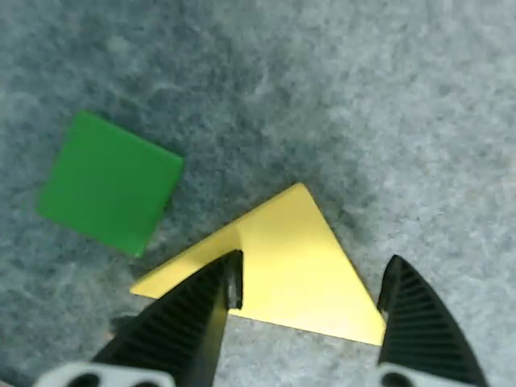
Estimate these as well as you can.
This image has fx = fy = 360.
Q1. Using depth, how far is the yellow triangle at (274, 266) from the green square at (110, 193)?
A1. 2.3in

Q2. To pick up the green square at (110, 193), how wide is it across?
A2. 1.4in

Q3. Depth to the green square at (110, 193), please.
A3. 4.5in

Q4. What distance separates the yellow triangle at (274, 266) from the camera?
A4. 4.8in

